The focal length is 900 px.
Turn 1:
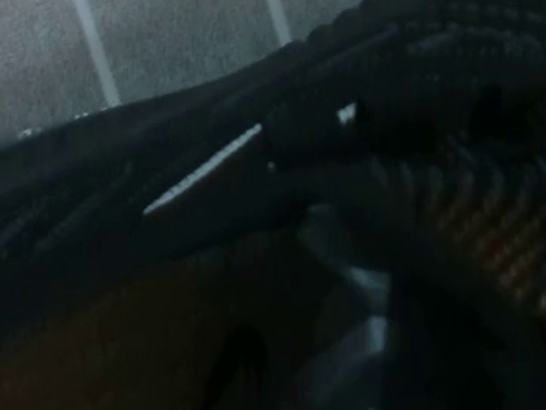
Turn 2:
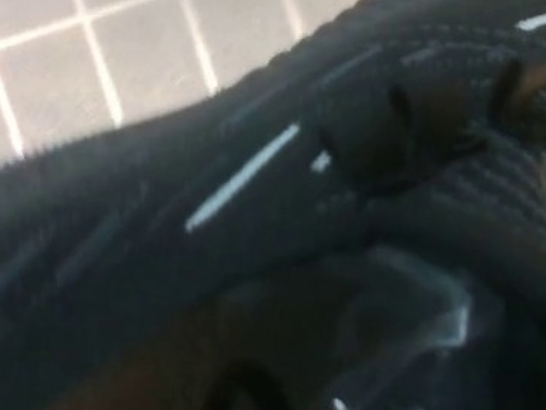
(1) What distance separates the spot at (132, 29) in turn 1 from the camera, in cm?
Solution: 18.7 centimeters
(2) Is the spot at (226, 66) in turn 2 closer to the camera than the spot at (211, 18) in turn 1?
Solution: no
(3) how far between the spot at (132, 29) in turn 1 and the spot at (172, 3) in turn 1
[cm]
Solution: 1.0 centimeters
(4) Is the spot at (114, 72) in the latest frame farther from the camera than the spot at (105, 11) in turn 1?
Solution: yes
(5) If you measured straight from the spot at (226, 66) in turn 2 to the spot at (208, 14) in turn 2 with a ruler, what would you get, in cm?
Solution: 2.2 centimeters
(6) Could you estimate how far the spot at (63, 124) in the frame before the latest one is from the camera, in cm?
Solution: 18.4 centimeters
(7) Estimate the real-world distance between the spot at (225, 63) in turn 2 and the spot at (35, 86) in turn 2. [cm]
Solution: 7.4 centimeters
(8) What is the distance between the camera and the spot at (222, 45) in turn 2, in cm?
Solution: 35.1 centimeters
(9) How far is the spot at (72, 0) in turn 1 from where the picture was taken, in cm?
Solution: 18.4 centimeters
